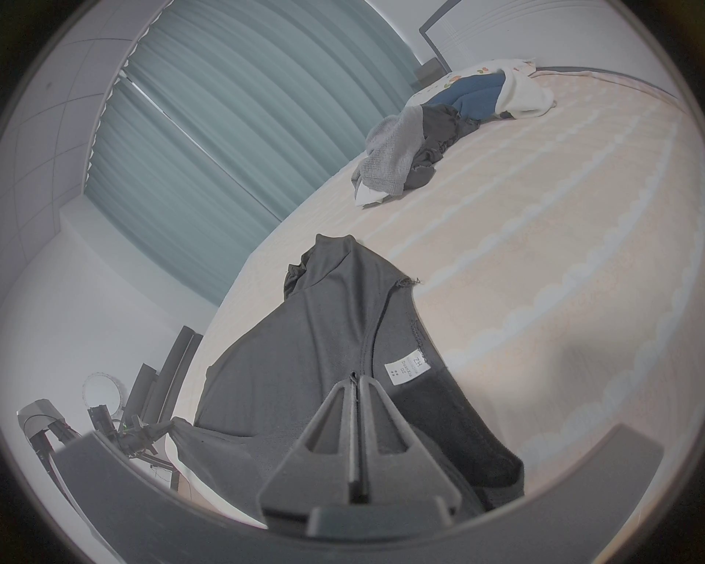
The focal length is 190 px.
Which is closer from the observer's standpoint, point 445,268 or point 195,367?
point 445,268

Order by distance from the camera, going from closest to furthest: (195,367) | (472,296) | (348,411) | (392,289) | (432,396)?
(348,411) < (432,396) < (472,296) < (392,289) < (195,367)

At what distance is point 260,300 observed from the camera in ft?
1.616

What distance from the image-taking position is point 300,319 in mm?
279

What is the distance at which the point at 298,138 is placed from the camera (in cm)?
120.4

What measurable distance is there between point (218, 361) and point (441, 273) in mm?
567

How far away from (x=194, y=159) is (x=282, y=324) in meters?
1.910

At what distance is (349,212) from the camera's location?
44.0 cm

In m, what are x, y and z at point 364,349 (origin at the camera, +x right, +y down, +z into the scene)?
(0.011, 0.064, 0.175)

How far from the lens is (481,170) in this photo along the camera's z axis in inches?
8.59

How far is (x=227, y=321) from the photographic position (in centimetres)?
65.6

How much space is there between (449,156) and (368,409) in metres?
0.420

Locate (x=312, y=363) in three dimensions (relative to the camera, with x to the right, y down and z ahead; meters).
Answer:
(-0.045, 0.093, 0.204)

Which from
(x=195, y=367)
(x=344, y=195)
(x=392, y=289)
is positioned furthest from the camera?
(x=195, y=367)

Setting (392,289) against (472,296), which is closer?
(472,296)

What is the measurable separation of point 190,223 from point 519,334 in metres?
2.391

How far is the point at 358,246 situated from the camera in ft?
0.903

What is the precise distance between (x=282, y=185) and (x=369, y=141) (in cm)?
133.3

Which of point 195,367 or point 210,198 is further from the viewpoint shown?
point 210,198

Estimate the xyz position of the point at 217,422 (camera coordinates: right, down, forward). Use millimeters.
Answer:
(-255, 264, 261)

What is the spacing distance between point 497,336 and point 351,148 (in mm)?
1588

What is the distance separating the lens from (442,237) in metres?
0.201

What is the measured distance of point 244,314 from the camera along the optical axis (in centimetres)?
53.2
